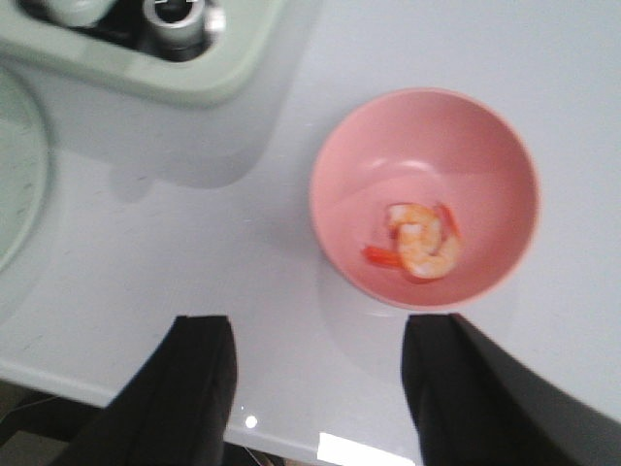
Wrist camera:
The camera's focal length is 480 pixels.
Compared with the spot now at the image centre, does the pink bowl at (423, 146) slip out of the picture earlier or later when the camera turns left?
earlier
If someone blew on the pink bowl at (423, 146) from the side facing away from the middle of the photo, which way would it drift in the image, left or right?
left
